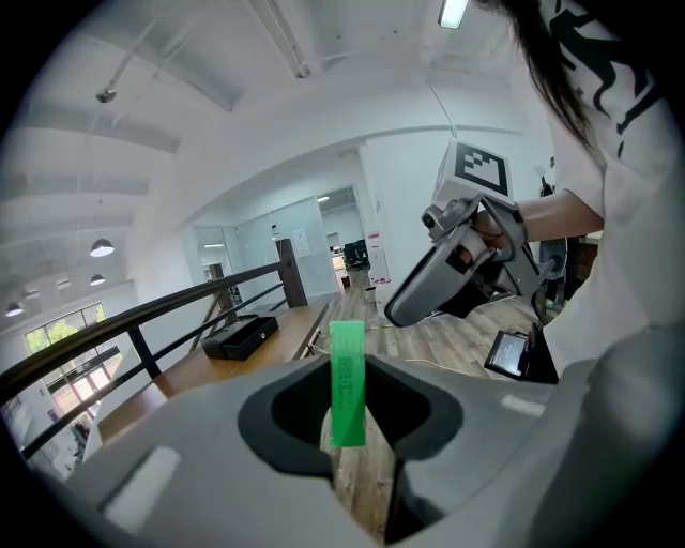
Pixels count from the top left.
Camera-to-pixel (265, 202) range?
Roughly 134.0 inches.

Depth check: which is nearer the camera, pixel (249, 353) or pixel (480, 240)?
Pixel (480, 240).

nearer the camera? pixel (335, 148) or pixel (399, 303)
Pixel (399, 303).

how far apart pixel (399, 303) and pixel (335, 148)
Roughly 80.4 inches.

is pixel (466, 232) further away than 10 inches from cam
Nope.

